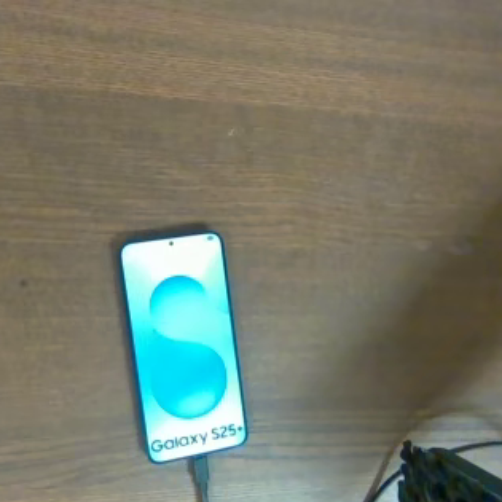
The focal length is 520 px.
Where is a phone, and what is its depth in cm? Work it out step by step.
Pixel: (171, 265)
Edge pixels: (169, 238), (198, 454)
Apparent size = sqrt((198 - 169)^2 + (454 - 238)^2) = 218 px
Actual size: about 15.6 cm
Depth = focal length * actual size / apparent size = 520 * 15.6 / 218 = 37.2 cm
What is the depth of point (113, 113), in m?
0.361
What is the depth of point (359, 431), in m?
0.411
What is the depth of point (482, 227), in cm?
43.6
